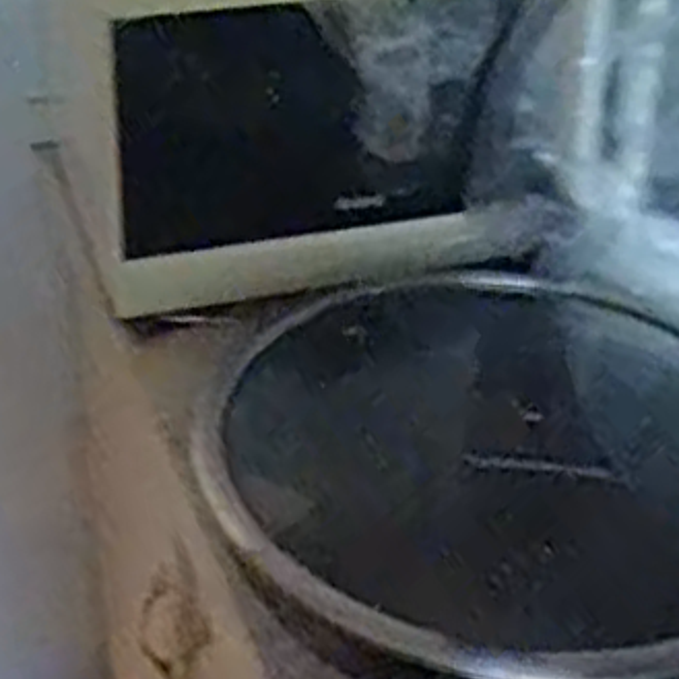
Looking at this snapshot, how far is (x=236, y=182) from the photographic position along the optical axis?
89.8 centimetres

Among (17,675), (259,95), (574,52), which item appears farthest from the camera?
(17,675)

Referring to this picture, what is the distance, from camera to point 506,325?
2.678 ft

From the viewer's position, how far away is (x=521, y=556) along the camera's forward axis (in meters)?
0.800

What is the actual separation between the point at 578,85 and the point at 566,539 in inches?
10.74

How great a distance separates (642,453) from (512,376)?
0.096 meters

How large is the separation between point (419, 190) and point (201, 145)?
16.3 centimetres

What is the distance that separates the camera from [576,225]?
2.614ft

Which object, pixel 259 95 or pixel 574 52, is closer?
pixel 574 52

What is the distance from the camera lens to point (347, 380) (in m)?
0.808

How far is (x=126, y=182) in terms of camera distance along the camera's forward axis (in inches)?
33.91

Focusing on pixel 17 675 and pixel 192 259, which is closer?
pixel 192 259

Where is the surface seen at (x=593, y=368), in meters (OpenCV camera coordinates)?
(0.159, 0.018, 0.826)

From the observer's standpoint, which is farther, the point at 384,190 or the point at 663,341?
the point at 384,190

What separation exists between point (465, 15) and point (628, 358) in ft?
0.804

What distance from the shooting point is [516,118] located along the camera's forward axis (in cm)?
78.7

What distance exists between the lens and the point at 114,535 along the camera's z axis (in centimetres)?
156.1

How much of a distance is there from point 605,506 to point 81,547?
910mm

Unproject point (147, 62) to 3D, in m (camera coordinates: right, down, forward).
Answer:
(-0.123, -0.177, 0.815)

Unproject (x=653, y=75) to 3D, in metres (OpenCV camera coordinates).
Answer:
(0.185, -0.156, 0.762)

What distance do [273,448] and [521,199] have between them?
0.717ft

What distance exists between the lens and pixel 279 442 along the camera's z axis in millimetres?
807

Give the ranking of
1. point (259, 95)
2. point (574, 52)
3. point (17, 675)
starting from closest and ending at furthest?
point (574, 52) → point (259, 95) → point (17, 675)
